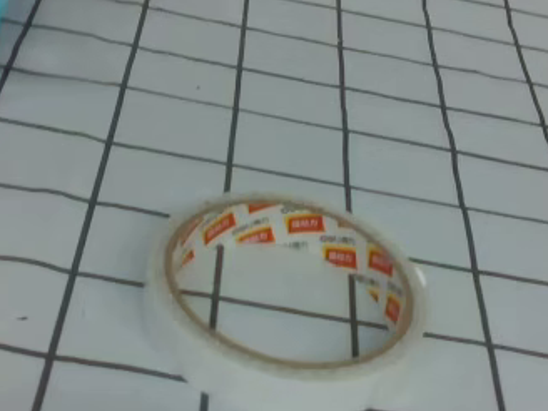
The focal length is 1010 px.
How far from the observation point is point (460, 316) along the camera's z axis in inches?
12.90

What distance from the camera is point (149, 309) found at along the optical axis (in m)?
0.28

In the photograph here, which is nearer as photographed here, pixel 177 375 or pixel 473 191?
pixel 177 375

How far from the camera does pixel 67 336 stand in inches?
10.99

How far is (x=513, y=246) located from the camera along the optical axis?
0.37m

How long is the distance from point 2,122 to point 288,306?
0.12 meters

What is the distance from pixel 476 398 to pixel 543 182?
0.13m

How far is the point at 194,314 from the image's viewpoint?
0.911 ft

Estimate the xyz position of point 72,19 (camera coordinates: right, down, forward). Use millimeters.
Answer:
(-81, -75, 416)

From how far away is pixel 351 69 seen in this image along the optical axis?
0.44 meters

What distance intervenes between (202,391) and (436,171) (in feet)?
0.52

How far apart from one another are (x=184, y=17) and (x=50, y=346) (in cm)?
20.4

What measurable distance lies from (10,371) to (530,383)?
6.11 inches

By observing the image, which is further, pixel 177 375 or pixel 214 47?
pixel 214 47

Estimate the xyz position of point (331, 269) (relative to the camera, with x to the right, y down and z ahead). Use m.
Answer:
(0.019, 0.021, 0.329)

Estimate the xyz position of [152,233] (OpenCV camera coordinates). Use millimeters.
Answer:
(-39, 9, 323)

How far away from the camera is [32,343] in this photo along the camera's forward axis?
274mm

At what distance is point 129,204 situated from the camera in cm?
33.2

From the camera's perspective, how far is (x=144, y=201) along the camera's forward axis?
1.101 feet

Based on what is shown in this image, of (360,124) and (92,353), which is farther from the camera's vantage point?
(360,124)

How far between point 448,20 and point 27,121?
228 mm
